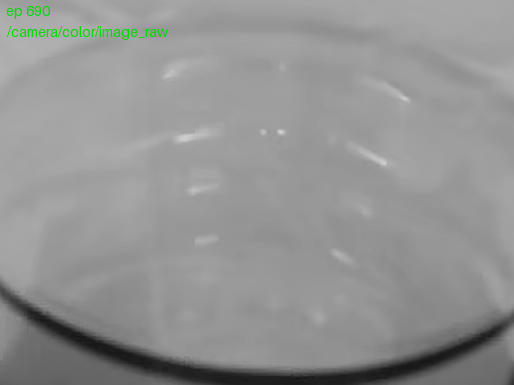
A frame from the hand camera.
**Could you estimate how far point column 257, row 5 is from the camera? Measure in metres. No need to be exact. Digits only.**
0.37

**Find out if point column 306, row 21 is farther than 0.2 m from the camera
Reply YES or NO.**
YES

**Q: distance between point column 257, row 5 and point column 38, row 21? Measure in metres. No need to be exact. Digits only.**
0.11

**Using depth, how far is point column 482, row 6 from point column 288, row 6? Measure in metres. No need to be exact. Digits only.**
0.09

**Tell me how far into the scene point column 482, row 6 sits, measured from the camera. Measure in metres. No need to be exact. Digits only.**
0.36

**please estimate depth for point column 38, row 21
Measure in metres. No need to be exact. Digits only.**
0.36

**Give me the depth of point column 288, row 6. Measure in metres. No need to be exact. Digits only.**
0.37

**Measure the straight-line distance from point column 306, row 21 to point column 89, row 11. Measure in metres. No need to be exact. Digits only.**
0.11

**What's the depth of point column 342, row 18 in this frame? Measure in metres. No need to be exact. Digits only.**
0.37

